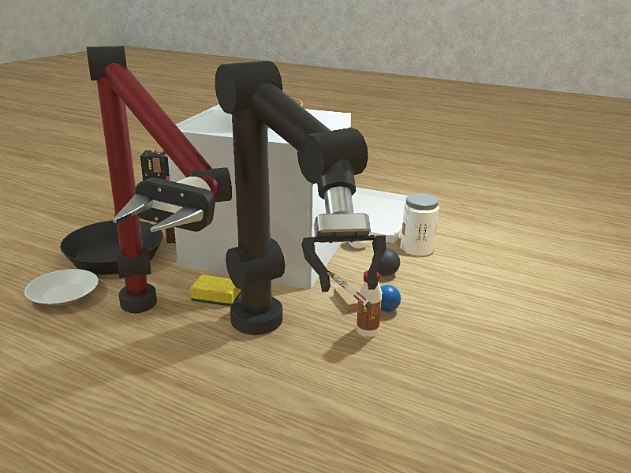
(1) Depth-wise, the spot at (162,165) or the spot at (70,284): which comes first?
Solution: the spot at (70,284)
(2) What is the true 3D distance from the spot at (599,132) to the sponge at (214,290)? Roughly is fine.
Solution: 7 feet
(3) what is distance of the pen at (350,290) to the camera
Roughly is fine.
Solution: 3 feet
(4) Range to the spot at (599,132)? Roughly is fine.
Solution: 9 feet
(5) Camera distance of the sponge at (214,290)? Roughly is fine.
Solution: 4 feet
